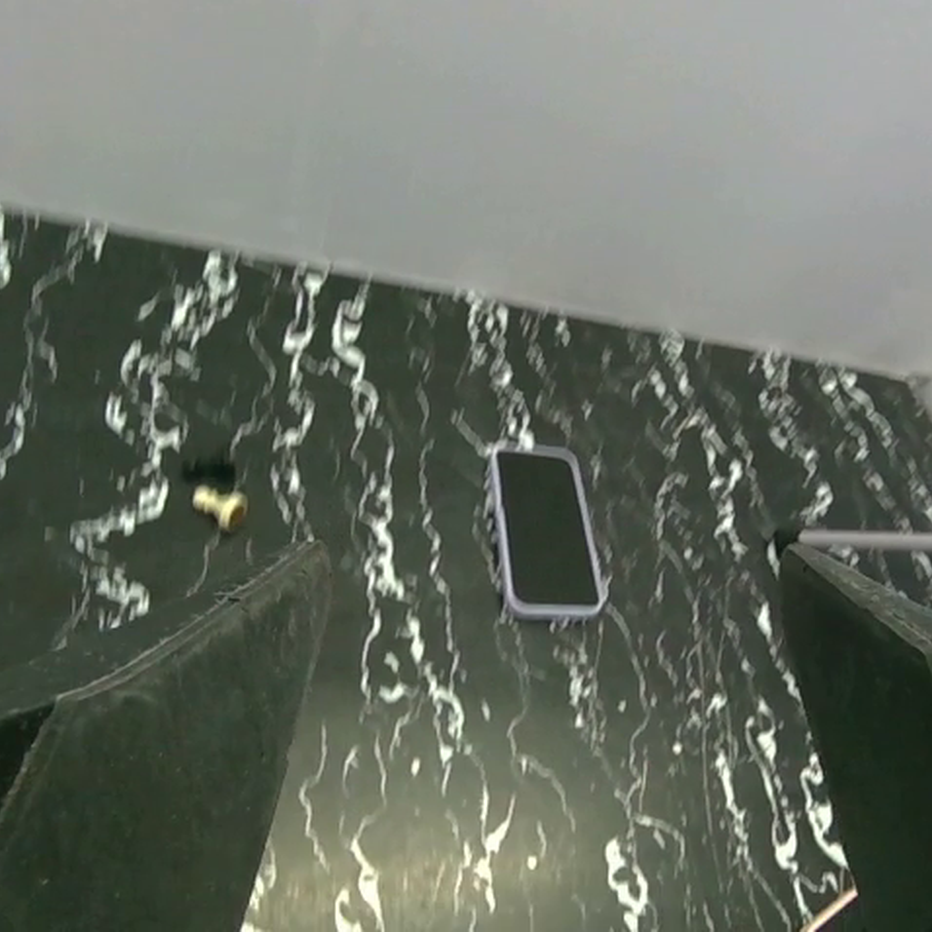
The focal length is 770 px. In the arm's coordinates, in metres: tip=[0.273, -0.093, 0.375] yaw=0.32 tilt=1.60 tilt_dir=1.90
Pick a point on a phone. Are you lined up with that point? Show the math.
Phone: at (544, 541)
Spot straight below the gripper: (283, 923)
Gap right in the picture: about 0.132 m
Gap up in the picture: about 0.267 m
Picture right, in the arm's axes = (cos(yaw), sin(yaw)) = (cos(0.32), sin(0.32)) = (0.949, 0.315)
Picture up, in the arm's axes = (-sin(yaw), cos(yaw)) = (-0.315, 0.949)
Move = gap right * picture right + gap up * picture up = 0.132 * (0.949, 0.315) + 0.267 * (-0.315, 0.949) = (0.041, 0.295) m
Target = tip + move = (0.273, -0.093) + (0.041, 0.295) = (0.314, 0.202) m
Distance to move = sqrt(0.041^2 + 0.295^2) = 0.298 m
Lined up (within 0.02 m)? 0.298 >= 0.02, so no
